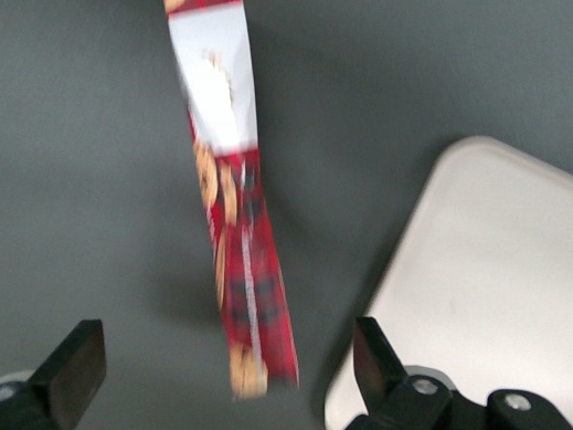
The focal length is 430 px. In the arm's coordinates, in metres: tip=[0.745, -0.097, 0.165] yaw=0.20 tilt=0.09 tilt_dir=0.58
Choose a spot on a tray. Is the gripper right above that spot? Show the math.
Tray: pixel (501, 287)
Spot straight below the gripper: (222, 253)
Error right in the image ≈ 0.223 m
Error up in the image ≈ -0.058 m
Image right, in the arm's axes = (cos(yaw), sin(yaw)) = (cos(0.20), sin(0.20)) = (0.980, 0.199)
Image up, in the arm's axes = (-sin(yaw), cos(yaw)) = (-0.199, 0.980)
Move = error right * image right + error up * image up = 0.223 * (0.980, 0.199) + (-0.058) * (-0.199, 0.980) = (0.230, -0.012) m
Target = tip + move = (0.745, -0.097) + (0.230, -0.012) = (0.975, -0.109) m
Length of the move = sqrt(0.230^2 + (-0.012)^2) = 0.230 m
Lined up (within 0.02 m)? 0.230 >= 0.02, so no
